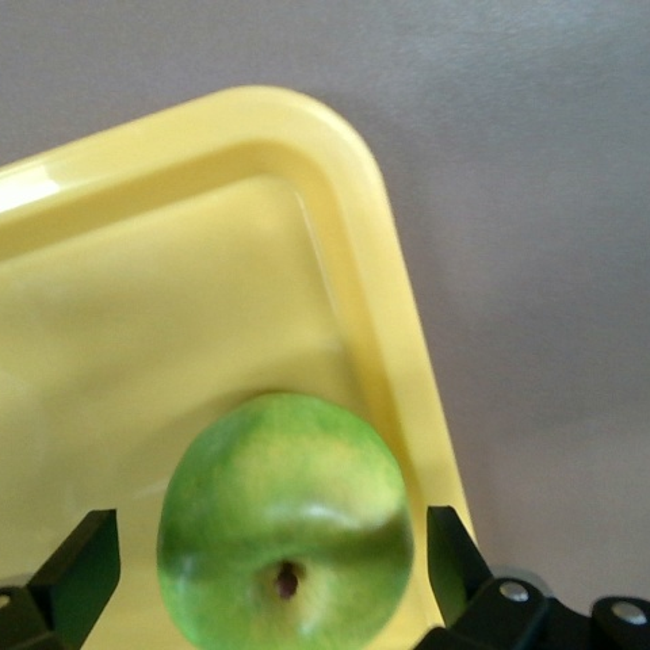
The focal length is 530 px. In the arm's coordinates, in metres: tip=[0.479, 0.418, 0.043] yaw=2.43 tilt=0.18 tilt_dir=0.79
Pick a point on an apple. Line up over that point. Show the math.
Apple: pixel (285, 522)
Where the gripper would land: (273, 517)
Gap right in the image ≈ 0.005 m
Gap up in the image ≈ 0.017 m
Image right, in the arm's axes = (cos(yaw), sin(yaw)) = (cos(2.43), sin(2.43)) = (-0.757, 0.653)
Image up, in the arm's axes = (-sin(yaw), cos(yaw)) = (-0.653, -0.757)
Move = gap right × image right + gap up × image up = 0.005 × (-0.757, 0.653) + 0.017 × (-0.653, -0.757) = (-0.015, -0.010) m
New position = tip + move = (0.479, 0.418) + (-0.015, -0.010) = (0.464, 0.408) m
Distance to move = √((-0.015)² + (-0.010)²) = 0.018 m
Lined up already (within 0.02 m)? 0.018 < 0.02, so yes
